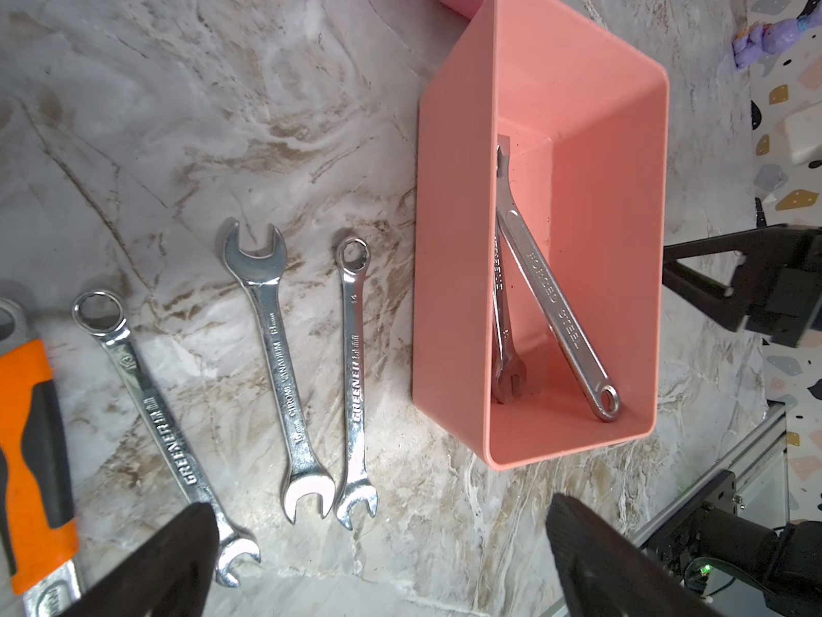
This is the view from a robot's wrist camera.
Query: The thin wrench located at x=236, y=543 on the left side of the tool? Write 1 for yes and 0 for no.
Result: 1
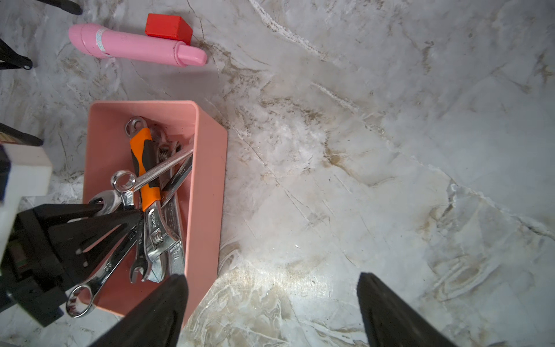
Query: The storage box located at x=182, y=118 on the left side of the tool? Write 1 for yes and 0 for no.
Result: 1
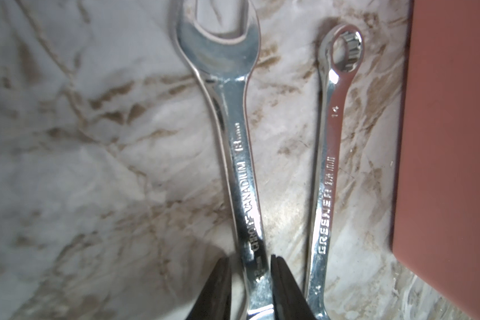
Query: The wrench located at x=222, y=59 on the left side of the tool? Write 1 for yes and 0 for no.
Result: 1
